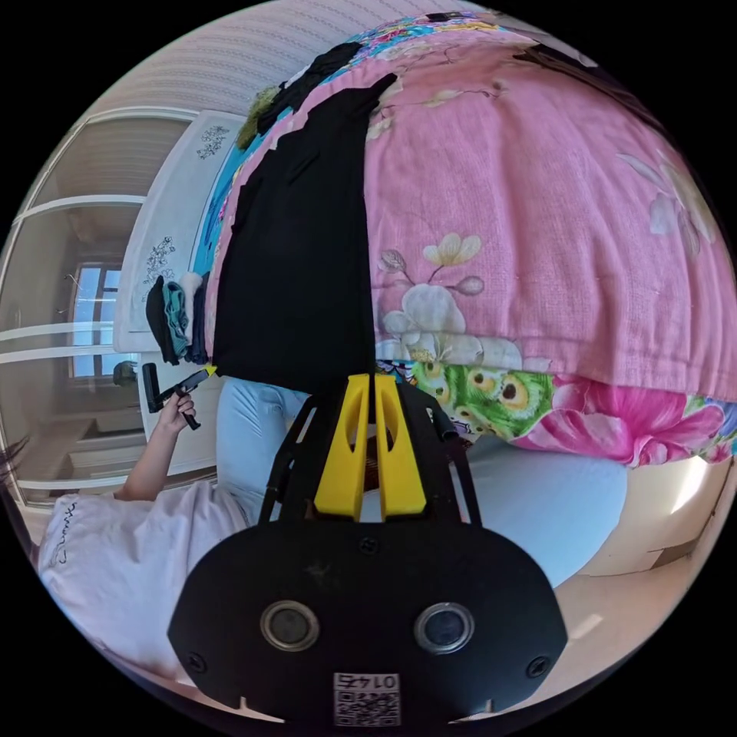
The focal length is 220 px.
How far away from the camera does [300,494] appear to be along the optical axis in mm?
60

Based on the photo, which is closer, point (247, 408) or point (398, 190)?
point (398, 190)

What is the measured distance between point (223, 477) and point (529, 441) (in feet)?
1.625

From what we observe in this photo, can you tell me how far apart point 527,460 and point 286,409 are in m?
0.553

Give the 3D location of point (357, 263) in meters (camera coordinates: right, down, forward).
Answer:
(-0.009, -0.107, 0.191)

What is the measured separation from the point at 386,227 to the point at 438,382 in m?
0.142

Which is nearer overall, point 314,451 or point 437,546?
point 437,546

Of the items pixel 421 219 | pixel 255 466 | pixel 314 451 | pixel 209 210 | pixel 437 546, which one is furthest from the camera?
pixel 209 210

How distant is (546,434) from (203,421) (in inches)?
65.76

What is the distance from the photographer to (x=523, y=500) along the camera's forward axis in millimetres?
119

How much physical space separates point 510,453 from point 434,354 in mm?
112

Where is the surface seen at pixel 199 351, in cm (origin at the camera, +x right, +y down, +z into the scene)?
(-62.7, -8.6, 66.0)

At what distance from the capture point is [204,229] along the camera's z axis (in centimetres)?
86.3

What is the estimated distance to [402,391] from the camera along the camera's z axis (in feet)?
0.340

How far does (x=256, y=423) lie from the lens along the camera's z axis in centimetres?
43.7

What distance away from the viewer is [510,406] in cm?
13.6

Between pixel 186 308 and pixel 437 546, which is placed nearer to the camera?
pixel 437 546

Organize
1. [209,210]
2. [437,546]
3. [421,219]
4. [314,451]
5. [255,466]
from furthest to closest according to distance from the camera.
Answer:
[209,210]
[255,466]
[421,219]
[314,451]
[437,546]

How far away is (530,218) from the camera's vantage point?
0.092 metres

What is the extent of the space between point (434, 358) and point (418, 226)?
108 mm

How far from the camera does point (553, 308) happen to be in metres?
0.097

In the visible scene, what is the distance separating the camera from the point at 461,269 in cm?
12.9

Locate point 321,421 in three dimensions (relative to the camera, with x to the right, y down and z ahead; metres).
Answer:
(-0.019, 0.019, 0.087)
